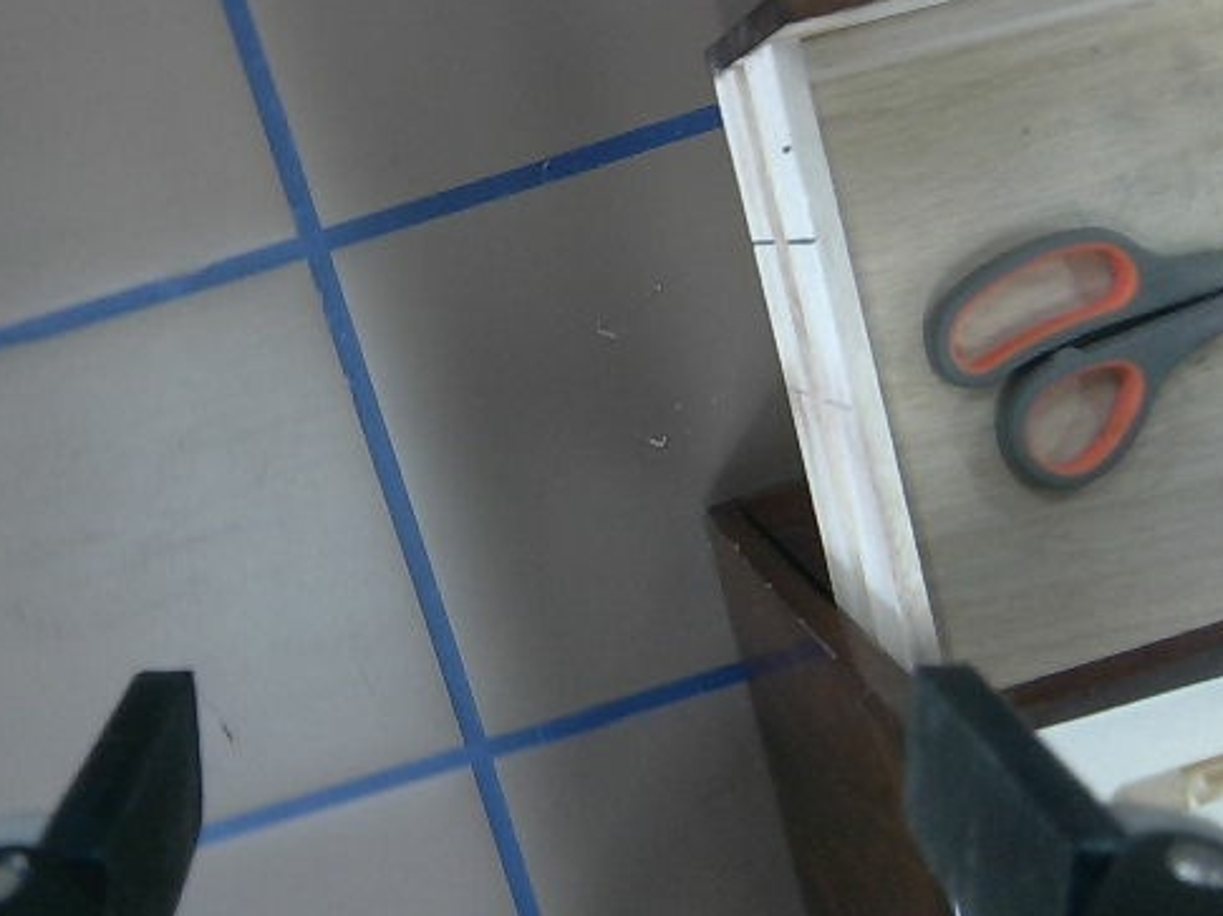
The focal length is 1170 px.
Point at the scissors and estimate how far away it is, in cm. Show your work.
Location: (1085, 316)
Edge pixels: (1020, 246), (1159, 385)
Apparent size = √((1159 - 1020)² + (385 - 246)²) = 197 px
Physical size ≈ 6.4 cm
Depth = focal length × physical size / apparent size = 1170 × 6.4 / 197 = 38.0 cm
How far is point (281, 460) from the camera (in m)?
0.494
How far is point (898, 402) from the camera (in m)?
0.376
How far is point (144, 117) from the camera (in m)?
0.476
